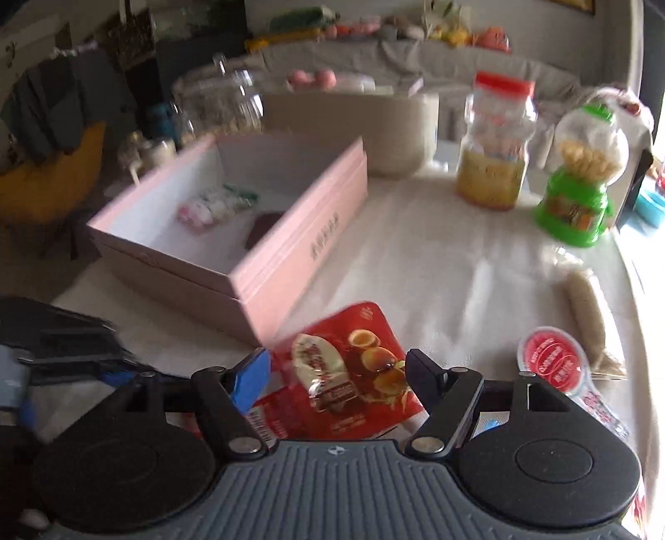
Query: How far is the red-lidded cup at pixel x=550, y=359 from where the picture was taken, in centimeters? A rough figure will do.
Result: The red-lidded cup at pixel x=550, y=359 sits about 16 centimeters away.
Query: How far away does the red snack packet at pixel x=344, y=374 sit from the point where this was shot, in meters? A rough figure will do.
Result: Roughly 0.16 meters.
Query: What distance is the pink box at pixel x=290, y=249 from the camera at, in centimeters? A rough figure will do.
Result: The camera is 20 centimeters from the pink box at pixel x=290, y=249.
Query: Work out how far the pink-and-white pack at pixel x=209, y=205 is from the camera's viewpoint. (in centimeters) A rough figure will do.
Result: Maybe 31 centimeters.
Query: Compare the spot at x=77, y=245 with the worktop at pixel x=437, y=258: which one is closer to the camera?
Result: The worktop at pixel x=437, y=258 is closest.
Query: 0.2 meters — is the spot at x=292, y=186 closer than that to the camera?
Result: No.
